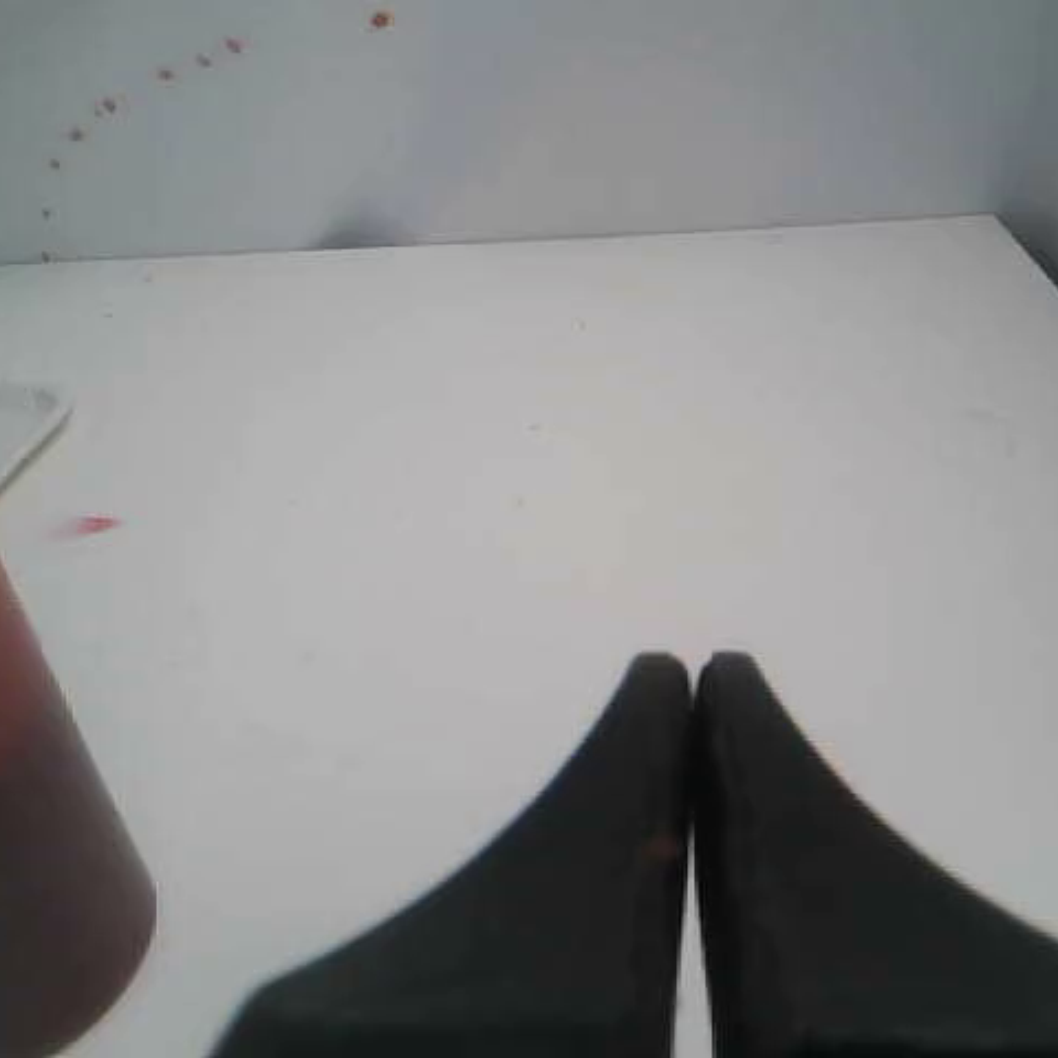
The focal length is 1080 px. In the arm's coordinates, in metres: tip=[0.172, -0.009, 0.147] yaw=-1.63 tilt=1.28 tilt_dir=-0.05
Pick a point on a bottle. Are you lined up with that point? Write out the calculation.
Bottle: at (27, 818)
Going straight down, the gripper lands: below the picture
Gap right in the picture ≈ -0.148 m
Gap up in the picture ≈ 0.078 m
Picture right, in the arm's axes = (cos(yaw), sin(yaw)) = (cos(-1.63), sin(-1.63)) = (-0.059, -0.998)
Picture up, in the arm's axes = (-sin(yaw), cos(yaw)) = (0.998, -0.059)
Move = gap right × picture right + gap up × picture up = -0.148 × (-0.059, -0.998) + 0.078 × (0.998, -0.059) = (0.087, 0.143) m
Goal = tip + move = (0.172, -0.009) + (0.087, 0.143) = (0.259, 0.134) m
Length of the move = √(0.087² + 0.143²) = 0.167 m
Lined up (within 0.02 m)? 0.167 ≥ 0.02, so no
